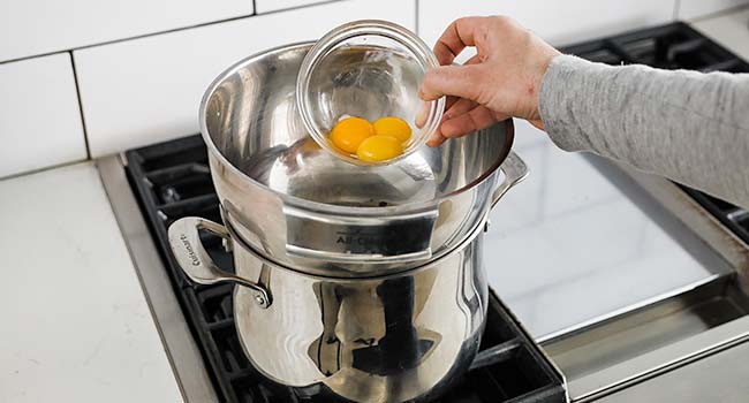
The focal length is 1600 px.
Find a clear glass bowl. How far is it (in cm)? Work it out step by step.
Position in the image: (367, 83)
Edge pixels: (296, 83), (444, 98)
Apparent span = √((444 − 296)² + (98 − 83)²) = 149 px
Actual span ≈ 11.9 cm
Depth = focal length × actual span / apparent span = 1600 × 11.9 / 149 = 127.8 cm
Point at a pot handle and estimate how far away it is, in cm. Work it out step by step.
Position in the image: (202, 258)
Edge pixels: (171, 225), (265, 308)
Apparent span = √((265 − 171)² + (308 − 225)²) = 125 px
Actual span ≈ 9.0 cm
Depth = focal length × actual span / apparent span = 1600 × 9.0 / 125 = 115.2 cm
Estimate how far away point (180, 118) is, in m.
1.478
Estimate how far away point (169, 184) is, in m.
1.415
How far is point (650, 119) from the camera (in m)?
1.062
